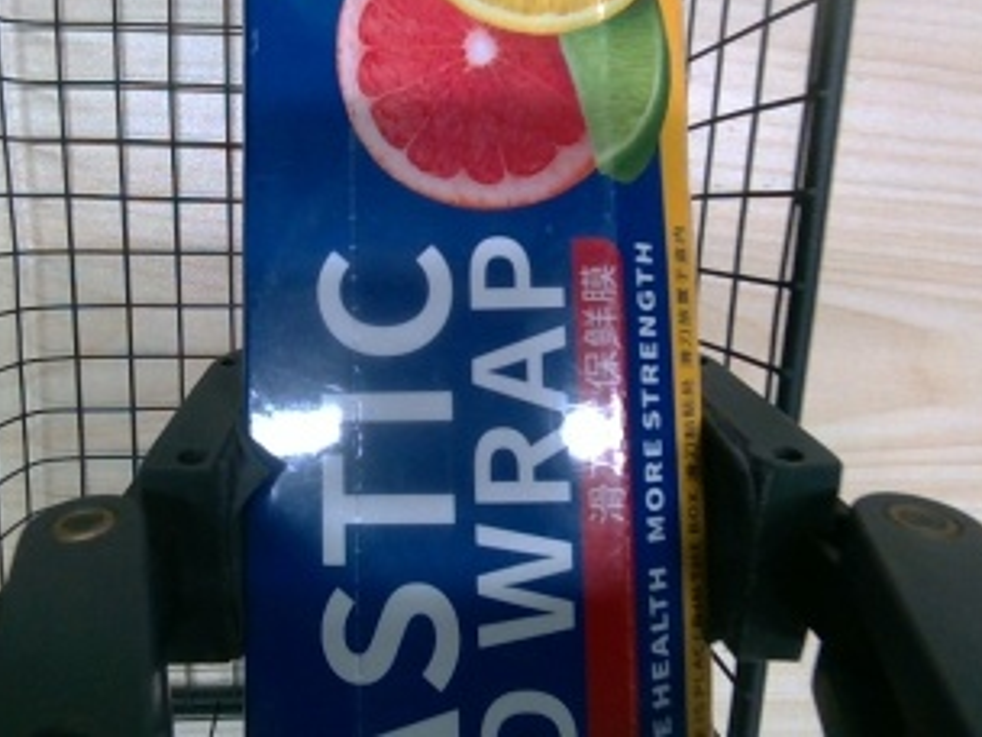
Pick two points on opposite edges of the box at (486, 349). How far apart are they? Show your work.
Actual size ≈ 4.7 cm
Edges: (247, 349), (696, 349)
Apparent size = 696 − 247 = 449 px
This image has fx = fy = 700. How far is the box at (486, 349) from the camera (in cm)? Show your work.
Distance from the camera = focal length × actual size ÷ apparent size = 700 × 4.7 ÷ 449 = 7.3 cm
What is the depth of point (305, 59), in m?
0.07
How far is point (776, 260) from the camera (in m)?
0.18
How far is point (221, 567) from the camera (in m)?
0.07
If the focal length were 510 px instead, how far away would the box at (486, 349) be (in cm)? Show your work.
Distance from the camera = focal length × actual size ÷ apparent size = 510 × 4.7 ÷ 449 = 5.3 cm
